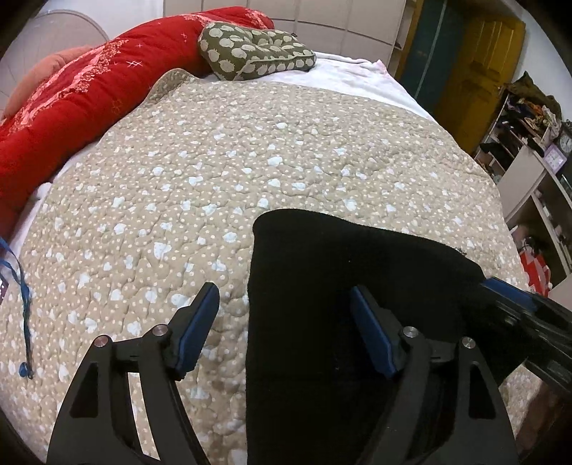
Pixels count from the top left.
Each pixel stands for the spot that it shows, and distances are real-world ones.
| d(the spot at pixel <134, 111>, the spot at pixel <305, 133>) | 35.4 cm |
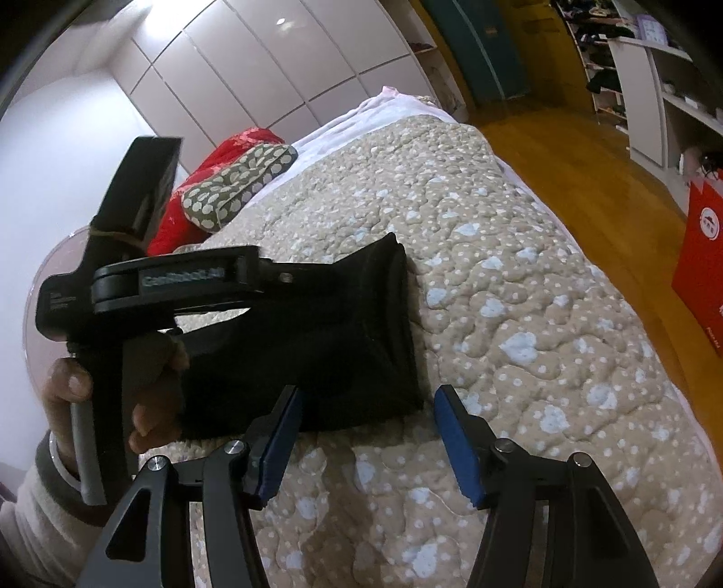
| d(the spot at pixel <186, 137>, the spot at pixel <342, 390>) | 276.3 cm |
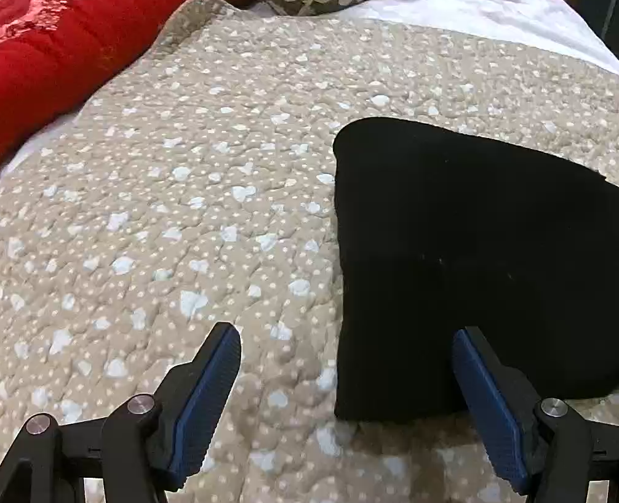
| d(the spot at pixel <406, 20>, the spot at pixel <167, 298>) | 54.1 cm |
